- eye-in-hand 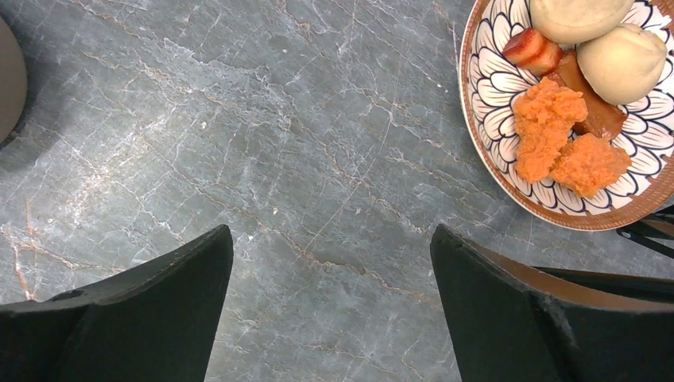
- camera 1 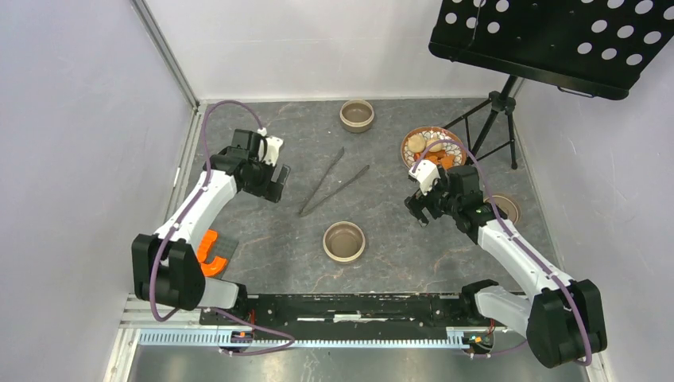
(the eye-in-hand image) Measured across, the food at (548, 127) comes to 41 millimetres.
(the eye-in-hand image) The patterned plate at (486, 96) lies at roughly 251 millimetres from the camera.
